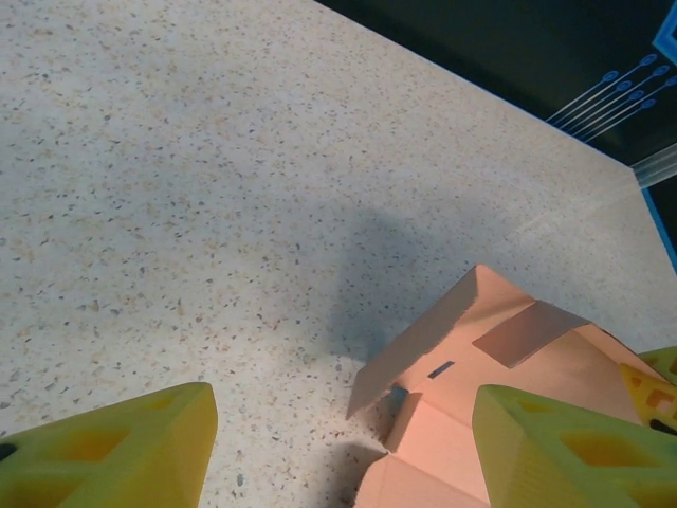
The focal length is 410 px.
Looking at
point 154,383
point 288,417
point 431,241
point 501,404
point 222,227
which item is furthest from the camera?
point 431,241

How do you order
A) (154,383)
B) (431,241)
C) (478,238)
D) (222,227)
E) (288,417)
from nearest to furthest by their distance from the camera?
1. (154,383)
2. (288,417)
3. (222,227)
4. (431,241)
5. (478,238)

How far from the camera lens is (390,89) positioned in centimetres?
41.2

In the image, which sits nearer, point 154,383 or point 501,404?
point 501,404

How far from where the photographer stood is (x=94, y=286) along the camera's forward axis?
205 mm

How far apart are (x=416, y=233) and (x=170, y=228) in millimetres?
198

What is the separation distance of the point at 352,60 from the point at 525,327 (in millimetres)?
302

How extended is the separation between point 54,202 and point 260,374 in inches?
5.56

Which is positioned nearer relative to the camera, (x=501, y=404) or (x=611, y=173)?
(x=501, y=404)

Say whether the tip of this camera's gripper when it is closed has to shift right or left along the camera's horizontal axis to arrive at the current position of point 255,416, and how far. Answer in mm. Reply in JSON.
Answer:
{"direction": "left", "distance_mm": 47}

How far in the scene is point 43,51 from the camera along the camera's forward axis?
0.24 meters

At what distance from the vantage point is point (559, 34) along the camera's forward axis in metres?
0.49

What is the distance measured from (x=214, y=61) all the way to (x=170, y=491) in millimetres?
300

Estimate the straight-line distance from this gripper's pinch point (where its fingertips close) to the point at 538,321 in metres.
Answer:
0.15

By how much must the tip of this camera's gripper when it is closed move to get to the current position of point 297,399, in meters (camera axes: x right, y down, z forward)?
(-0.025, 0.051, 0.147)

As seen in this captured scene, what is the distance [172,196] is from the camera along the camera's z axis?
0.25m

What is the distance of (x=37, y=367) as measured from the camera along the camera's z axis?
7.14 inches

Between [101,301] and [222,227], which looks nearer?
[101,301]

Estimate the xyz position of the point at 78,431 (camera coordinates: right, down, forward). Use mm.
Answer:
(-44, 30, 70)

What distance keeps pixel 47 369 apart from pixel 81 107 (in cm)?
14.8

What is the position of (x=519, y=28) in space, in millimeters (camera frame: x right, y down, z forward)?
(211, -262, 474)

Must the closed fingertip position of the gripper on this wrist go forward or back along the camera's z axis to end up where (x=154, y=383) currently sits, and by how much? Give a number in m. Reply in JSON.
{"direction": "forward", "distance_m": 0.111}

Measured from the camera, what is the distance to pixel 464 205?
1.326 ft

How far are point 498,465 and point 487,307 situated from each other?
5.57 inches

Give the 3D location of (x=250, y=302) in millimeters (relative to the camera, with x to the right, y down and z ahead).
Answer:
(-53, 29, 247)

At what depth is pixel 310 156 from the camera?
0.32m

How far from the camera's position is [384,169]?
35.9cm
